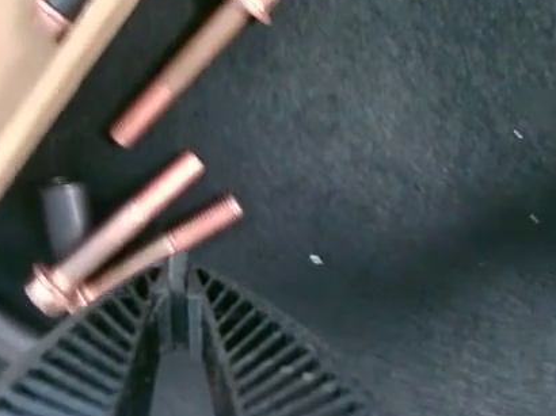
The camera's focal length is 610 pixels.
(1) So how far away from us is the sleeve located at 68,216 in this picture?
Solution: 0.216 metres
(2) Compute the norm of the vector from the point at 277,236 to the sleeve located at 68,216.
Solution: 0.075 metres
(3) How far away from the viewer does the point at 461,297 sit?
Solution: 0.229 metres
